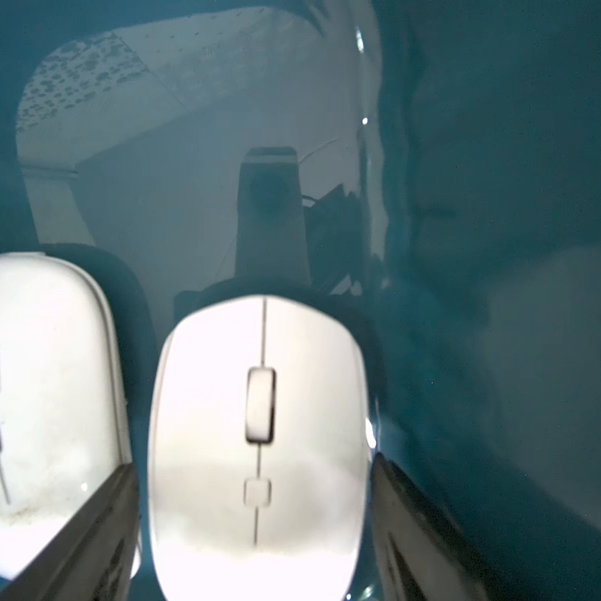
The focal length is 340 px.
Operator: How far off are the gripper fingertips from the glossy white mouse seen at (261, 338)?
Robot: 0.041 m.
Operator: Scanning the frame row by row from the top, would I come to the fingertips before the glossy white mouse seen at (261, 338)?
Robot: No.
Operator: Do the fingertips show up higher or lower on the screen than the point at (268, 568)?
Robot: Higher.
